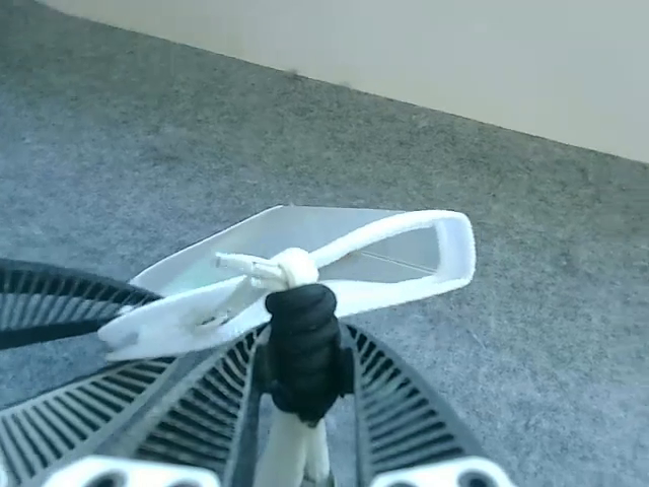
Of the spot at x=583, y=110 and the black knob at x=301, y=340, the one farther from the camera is the spot at x=583, y=110.
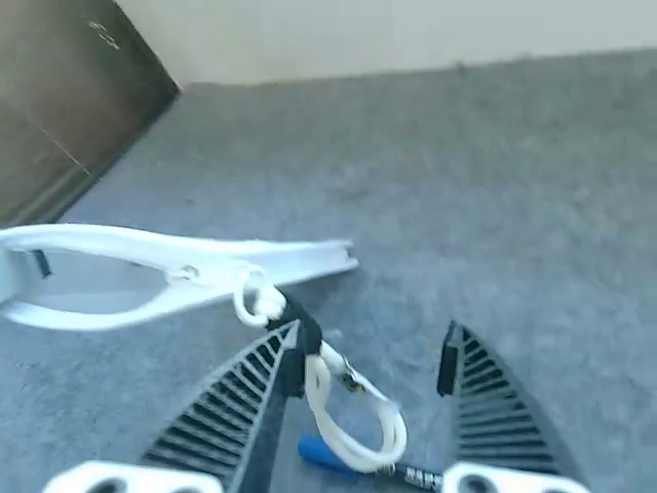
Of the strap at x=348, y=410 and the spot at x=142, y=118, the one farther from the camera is the spot at x=142, y=118.
